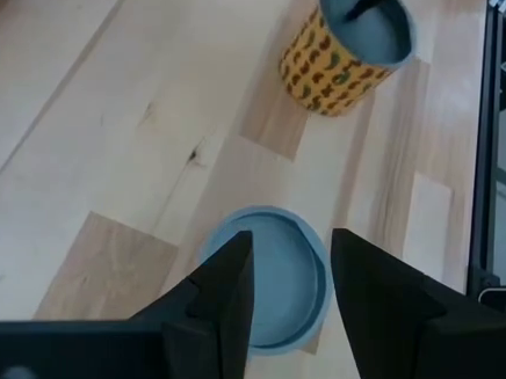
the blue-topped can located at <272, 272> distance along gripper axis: 5.5 cm
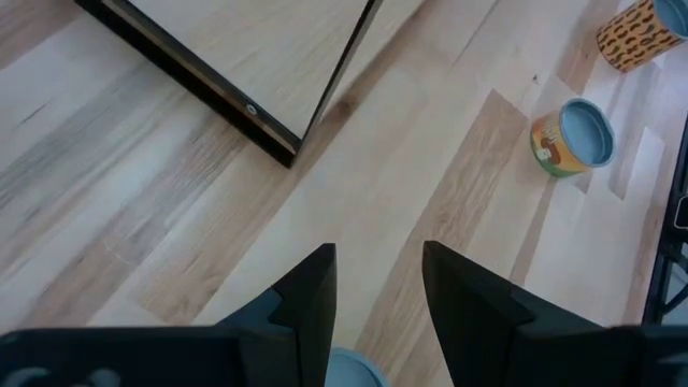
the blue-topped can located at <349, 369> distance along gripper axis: 3.4 cm
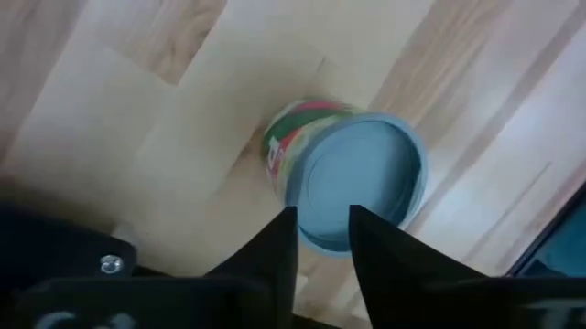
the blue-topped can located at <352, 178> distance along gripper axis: 1.8 cm
